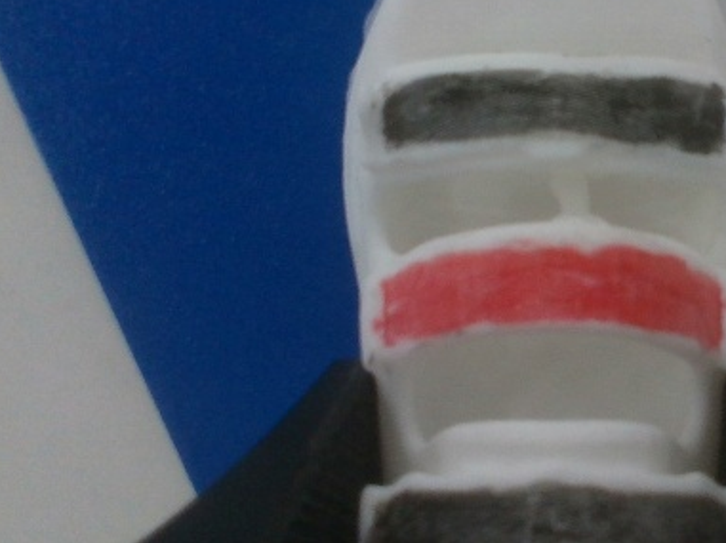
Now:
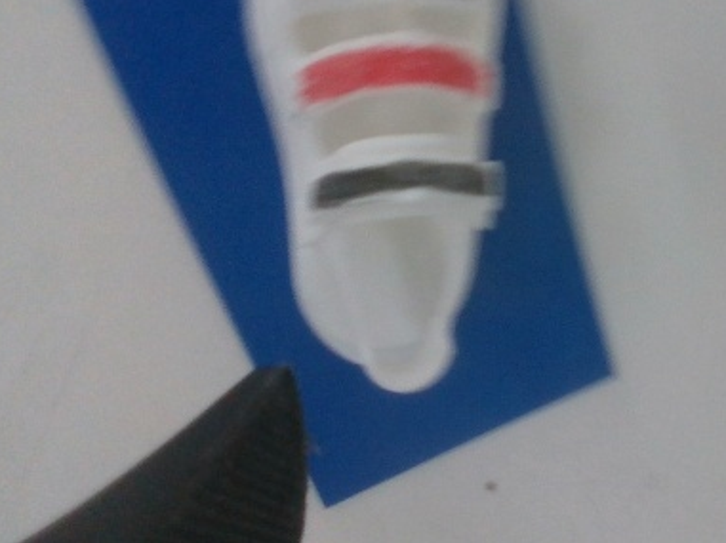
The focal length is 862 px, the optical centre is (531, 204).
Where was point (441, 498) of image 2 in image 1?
out of view
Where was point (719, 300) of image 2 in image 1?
out of view
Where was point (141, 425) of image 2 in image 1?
out of view
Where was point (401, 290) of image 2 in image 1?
out of view
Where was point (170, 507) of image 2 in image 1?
on the gripper
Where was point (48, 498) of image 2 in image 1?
out of view
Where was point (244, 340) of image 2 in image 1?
out of view
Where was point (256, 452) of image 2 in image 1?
on the gripper
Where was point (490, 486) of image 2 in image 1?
out of view
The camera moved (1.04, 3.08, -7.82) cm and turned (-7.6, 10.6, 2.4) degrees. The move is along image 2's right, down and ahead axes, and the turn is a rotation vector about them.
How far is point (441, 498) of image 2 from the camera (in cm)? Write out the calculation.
Match in image 1: out of view, so can't triangulate
Depth ~ 28.7 cm
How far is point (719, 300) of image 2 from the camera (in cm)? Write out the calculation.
Match in image 1: out of view, so can't triangulate
Depth ~ 30.1 cm
